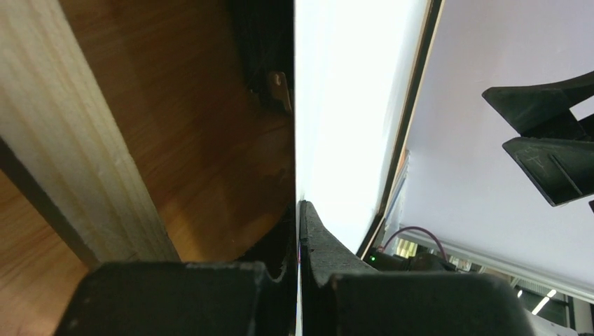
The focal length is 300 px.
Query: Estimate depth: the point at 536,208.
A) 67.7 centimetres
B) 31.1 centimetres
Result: A)
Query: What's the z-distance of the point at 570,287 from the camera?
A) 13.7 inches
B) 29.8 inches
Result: B)
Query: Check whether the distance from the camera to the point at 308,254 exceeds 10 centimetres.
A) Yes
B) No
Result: B)
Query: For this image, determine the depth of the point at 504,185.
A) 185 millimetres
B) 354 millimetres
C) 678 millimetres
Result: C)
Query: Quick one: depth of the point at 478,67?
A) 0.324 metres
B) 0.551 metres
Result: B)
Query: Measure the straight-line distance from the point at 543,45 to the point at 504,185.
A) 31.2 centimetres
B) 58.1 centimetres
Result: A)
